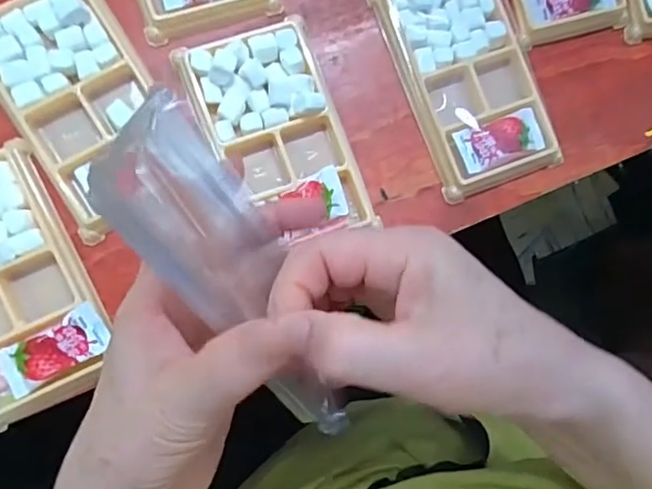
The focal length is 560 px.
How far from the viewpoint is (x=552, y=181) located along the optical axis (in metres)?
0.350

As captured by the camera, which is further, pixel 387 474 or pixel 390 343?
pixel 387 474

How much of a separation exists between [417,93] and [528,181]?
8.9 centimetres

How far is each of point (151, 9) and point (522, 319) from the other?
26.6 cm

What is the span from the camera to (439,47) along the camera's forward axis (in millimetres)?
343

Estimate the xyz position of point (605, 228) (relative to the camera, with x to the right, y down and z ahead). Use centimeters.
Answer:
(53.3, -3.1, 104.3)

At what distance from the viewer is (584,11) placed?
35.7cm

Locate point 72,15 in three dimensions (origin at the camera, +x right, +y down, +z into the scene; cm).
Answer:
(-13.8, -12.4, 32.3)

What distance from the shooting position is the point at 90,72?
0.321 metres

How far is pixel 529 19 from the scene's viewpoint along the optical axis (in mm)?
353

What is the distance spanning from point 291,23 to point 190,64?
0.207 ft

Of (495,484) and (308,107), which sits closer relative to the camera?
(495,484)

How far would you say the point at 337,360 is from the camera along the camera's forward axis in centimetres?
19.2

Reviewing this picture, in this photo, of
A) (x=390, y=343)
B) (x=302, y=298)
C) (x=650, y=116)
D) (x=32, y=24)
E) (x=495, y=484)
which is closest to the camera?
(x=390, y=343)

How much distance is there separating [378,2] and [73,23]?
174 mm

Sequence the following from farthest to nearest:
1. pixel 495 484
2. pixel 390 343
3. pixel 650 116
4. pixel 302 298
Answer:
pixel 650 116 → pixel 495 484 → pixel 302 298 → pixel 390 343

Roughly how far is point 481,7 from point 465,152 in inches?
3.66

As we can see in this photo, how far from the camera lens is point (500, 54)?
13.64 inches

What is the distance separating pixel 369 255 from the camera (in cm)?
21.5

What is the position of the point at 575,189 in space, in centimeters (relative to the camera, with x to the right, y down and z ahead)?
(48.2, -10.5, 105.9)

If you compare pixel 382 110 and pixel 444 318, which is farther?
pixel 382 110

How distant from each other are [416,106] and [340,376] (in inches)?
8.06

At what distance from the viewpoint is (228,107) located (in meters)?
0.326
